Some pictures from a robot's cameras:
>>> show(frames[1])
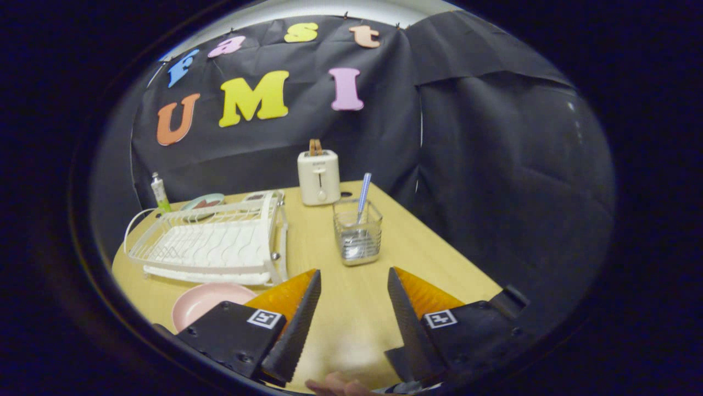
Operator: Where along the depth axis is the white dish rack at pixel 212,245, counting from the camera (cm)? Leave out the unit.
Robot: 30.5
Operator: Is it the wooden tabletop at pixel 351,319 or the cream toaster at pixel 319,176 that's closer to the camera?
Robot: wooden tabletop
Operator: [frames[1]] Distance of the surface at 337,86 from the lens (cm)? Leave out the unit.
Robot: 67.7
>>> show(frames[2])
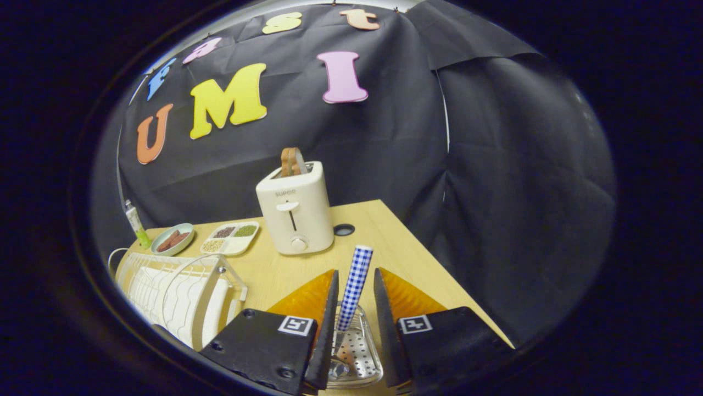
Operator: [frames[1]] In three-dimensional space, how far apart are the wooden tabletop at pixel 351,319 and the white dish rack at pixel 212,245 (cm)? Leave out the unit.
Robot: 36.5
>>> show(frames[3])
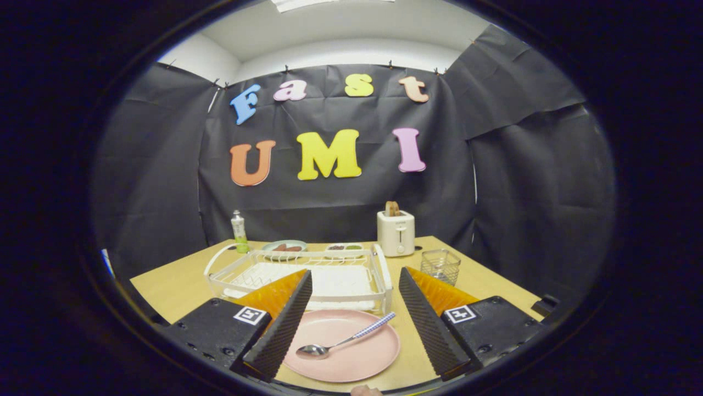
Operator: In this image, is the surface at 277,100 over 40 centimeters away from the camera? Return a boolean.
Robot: true
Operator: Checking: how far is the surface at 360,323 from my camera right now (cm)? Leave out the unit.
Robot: 25.0
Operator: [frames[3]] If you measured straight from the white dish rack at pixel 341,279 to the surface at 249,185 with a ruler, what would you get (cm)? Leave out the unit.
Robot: 80.2
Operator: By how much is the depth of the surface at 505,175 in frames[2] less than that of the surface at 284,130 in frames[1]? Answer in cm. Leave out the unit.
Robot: 28.4
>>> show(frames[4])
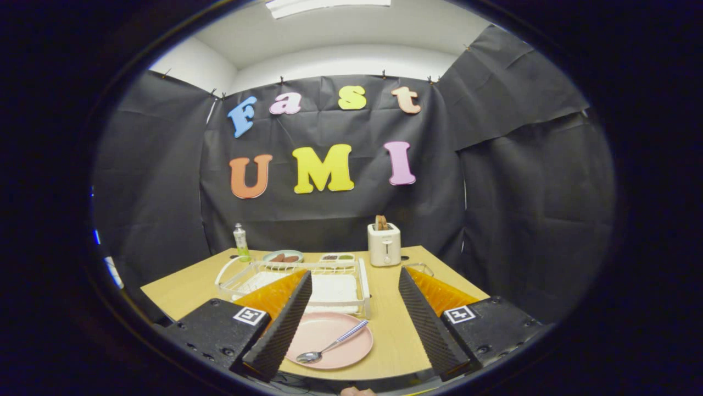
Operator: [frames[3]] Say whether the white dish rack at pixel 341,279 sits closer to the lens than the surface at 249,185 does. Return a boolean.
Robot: true
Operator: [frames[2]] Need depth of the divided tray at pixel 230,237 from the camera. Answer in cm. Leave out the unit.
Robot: 37.9
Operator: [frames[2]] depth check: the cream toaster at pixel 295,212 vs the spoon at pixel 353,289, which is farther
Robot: cream toaster
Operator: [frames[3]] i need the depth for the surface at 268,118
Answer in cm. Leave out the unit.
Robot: 87.1
